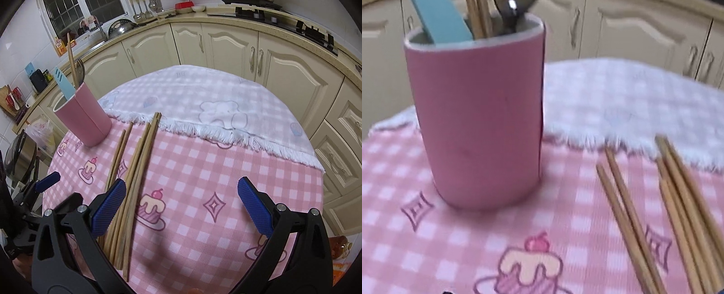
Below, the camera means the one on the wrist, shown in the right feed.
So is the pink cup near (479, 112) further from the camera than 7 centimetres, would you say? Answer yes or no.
yes
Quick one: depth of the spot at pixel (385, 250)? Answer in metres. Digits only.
0.169
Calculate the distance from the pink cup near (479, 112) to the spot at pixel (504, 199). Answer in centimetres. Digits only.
6.5
